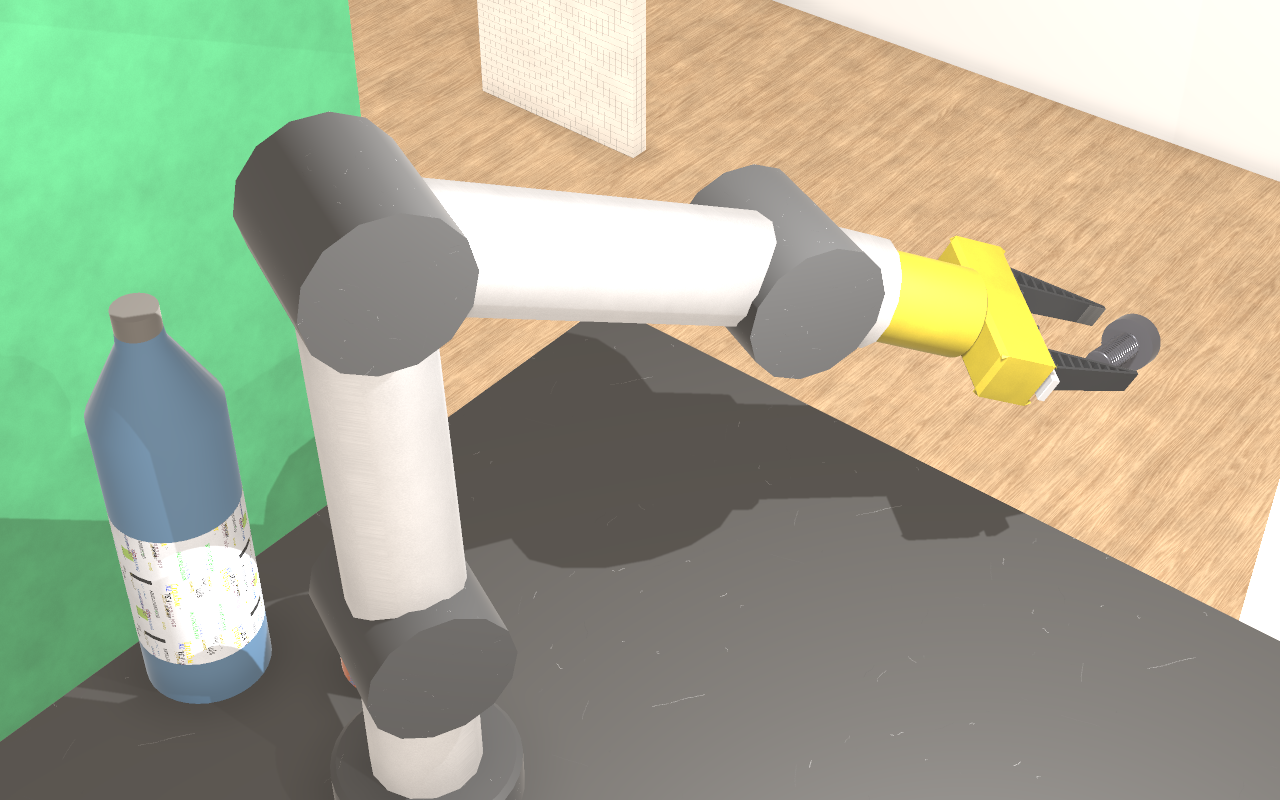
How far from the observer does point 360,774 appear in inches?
48.44

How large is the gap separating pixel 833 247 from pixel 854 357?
1689 mm

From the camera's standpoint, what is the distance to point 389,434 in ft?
3.336

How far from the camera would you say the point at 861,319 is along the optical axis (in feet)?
3.909

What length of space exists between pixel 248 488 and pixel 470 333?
3.309 ft

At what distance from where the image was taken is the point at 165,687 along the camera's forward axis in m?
1.320

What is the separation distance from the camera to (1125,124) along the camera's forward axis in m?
3.309

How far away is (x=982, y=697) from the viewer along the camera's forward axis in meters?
1.325

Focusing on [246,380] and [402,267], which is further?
[246,380]

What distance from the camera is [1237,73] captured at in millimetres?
3123

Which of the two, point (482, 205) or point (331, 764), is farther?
point (331, 764)

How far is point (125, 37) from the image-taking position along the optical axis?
1.530m

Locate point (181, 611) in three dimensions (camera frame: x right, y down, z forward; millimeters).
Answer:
(-303, 140, 1263)

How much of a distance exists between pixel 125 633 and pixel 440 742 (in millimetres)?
744

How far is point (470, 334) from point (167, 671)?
158.8 centimetres

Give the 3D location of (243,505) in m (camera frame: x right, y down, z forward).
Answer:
(-0.262, 0.070, 1.262)

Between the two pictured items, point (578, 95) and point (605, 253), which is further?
point (578, 95)
